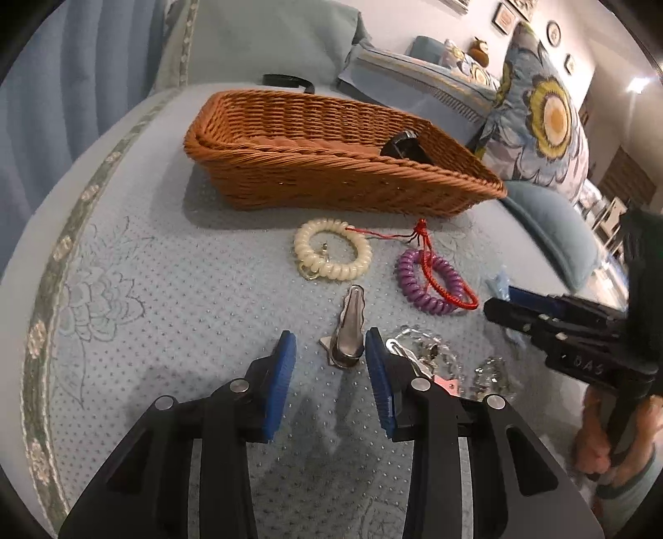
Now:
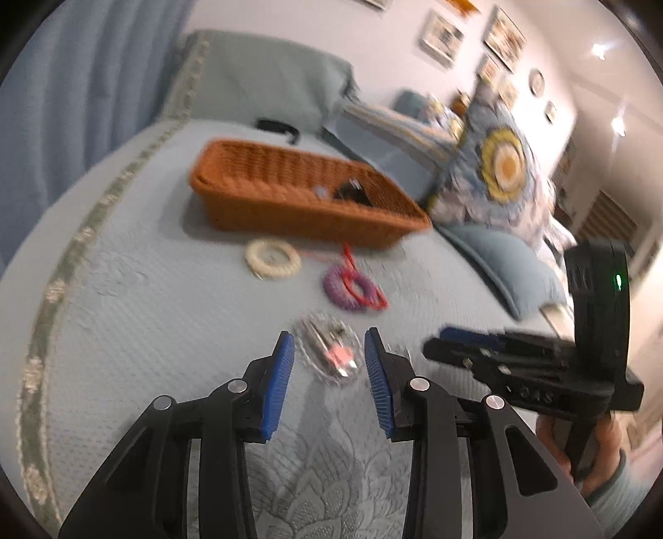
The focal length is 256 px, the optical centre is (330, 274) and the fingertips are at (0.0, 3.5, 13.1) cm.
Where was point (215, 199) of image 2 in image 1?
[227, 168]
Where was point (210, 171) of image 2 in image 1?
[216, 131]
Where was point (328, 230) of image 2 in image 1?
[385, 198]
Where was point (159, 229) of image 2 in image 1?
[152, 222]
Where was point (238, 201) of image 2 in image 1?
[261, 165]
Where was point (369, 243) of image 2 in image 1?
[437, 213]
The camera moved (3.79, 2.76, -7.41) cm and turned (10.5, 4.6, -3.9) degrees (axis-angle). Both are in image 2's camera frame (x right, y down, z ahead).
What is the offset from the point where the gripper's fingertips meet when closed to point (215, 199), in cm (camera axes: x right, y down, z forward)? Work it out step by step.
Same point in image 1: (227, 168)
Lens distortion: noticeable, but triangulation still works here
With the camera's turn undone = (227, 168) rotated by (-10.5, -4.6, 3.9) degrees = (215, 210)
Shift in y = 210 - 199 = 11 px
Pixels from centre = 210 - 274 = -64 px
Depth = (focal length * move down - pixels from centre * move ahead) / shift = (256 * 2.76 - (-64) * (-7.41)) / 11 = (706.56 - 474.24) / 11 = 232.32 / 11 = 21.1 cm
Right of the camera ≈ -10.6 cm
Down from the camera ≈ -6.9 cm
Offset = (right, down, depth) - fingertips = (-10.6, -6.9, 21.1) - (0.0, 3.5, 13.1) = (-10.6, -10.4, 8.0) cm
Between the fingers? no
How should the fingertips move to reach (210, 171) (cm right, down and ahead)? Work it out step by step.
Same point in image 1: (216, 131)
Lens distortion: too large to triangulate
Estimated depth ≈ 25.8 cm
Right of the camera ≈ -14.1 cm
Down from the camera ≈ -12.1 cm
Offset = (right, down, depth) - fingertips = (-14.1, -12.1, 25.8) - (0.0, 3.5, 13.1) = (-14.1, -15.6, 12.7) cm
Between the fingers? no
